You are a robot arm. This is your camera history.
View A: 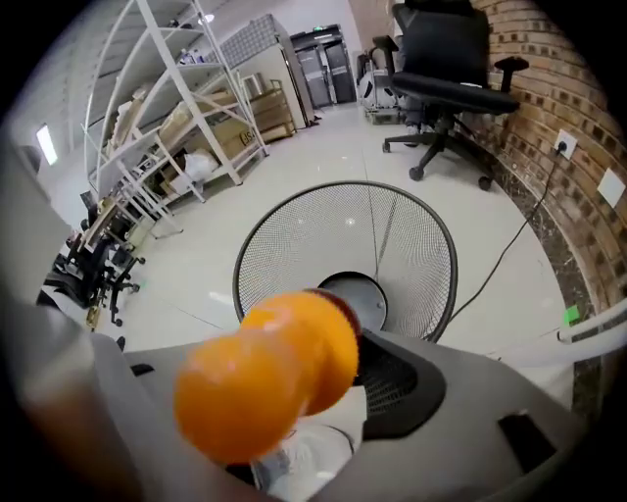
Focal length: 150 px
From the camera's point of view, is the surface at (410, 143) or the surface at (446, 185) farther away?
the surface at (410, 143)

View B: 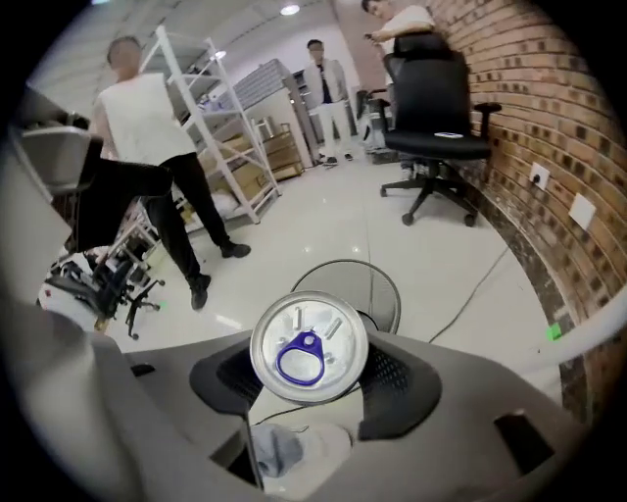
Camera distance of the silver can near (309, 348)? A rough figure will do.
73 millimetres

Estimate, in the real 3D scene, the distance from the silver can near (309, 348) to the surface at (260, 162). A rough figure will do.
1740 millimetres

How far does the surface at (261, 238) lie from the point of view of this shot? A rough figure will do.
1080 millimetres

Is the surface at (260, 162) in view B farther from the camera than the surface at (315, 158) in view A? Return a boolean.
true

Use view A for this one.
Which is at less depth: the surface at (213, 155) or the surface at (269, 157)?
the surface at (213, 155)

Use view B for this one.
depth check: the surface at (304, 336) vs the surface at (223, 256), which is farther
the surface at (223, 256)

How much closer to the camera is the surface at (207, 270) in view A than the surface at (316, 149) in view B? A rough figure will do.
1758 millimetres

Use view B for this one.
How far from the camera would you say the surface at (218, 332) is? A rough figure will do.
600 millimetres

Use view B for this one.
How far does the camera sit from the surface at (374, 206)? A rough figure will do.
977 millimetres

